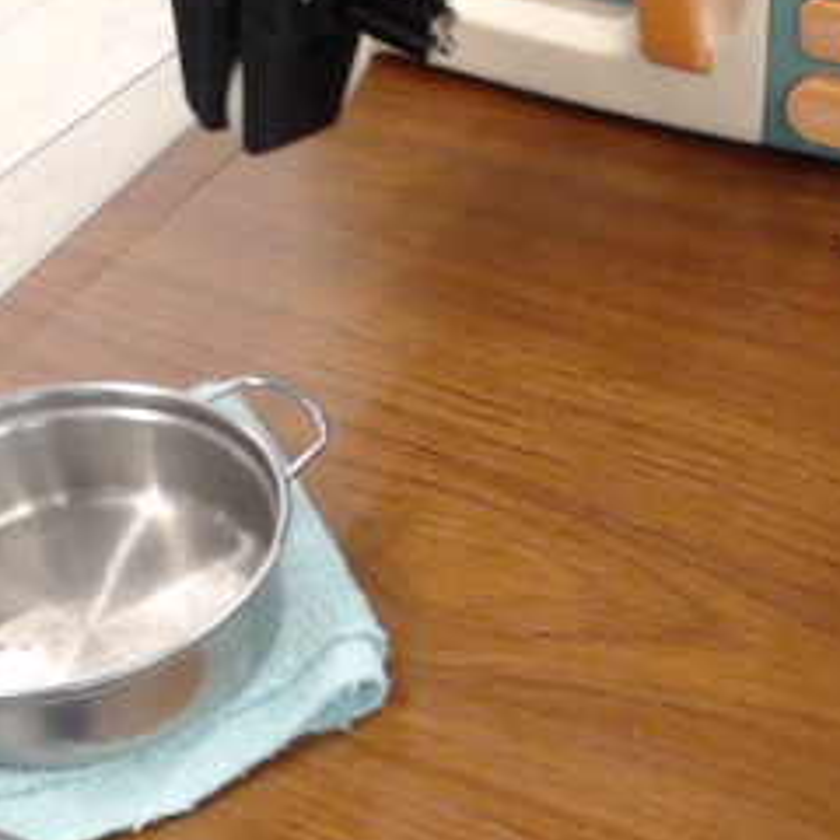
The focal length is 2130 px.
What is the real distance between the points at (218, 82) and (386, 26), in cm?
5.6
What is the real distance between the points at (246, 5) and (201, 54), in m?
0.018
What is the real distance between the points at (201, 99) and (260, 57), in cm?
2.7
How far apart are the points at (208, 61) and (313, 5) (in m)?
0.038
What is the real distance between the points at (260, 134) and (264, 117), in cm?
0.5
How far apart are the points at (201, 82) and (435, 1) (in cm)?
7.0
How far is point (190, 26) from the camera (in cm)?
49.6
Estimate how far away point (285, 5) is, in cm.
47.6
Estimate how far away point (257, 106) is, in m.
0.497
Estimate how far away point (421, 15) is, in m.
0.470
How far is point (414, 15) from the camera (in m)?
0.469
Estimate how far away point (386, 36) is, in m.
0.476
